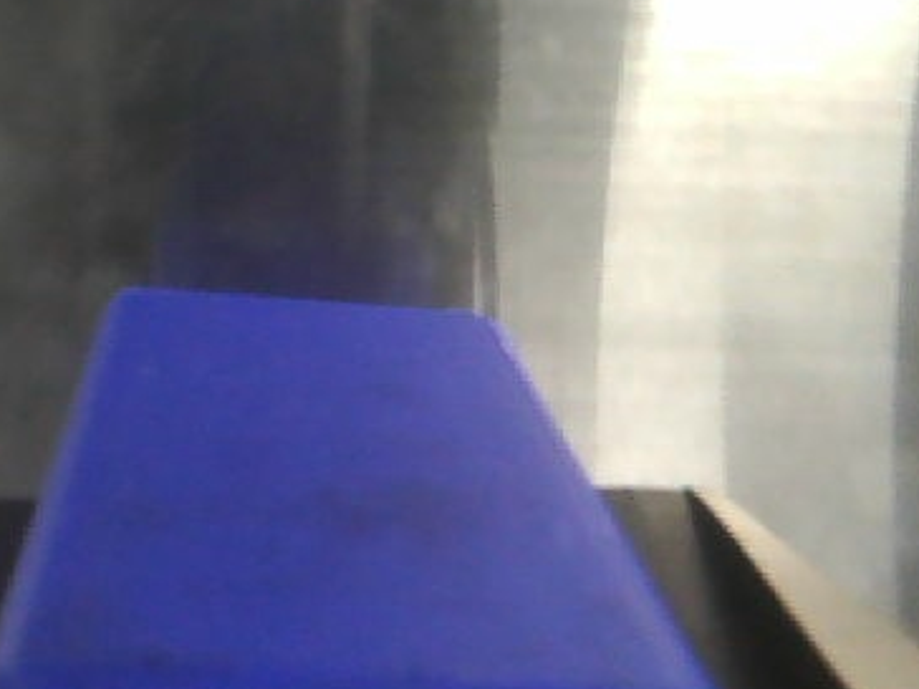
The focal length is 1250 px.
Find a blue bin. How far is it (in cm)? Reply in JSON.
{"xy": [337, 634], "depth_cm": 6.5}
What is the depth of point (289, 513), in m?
0.077
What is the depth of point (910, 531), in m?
0.181
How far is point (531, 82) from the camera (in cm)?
16.2
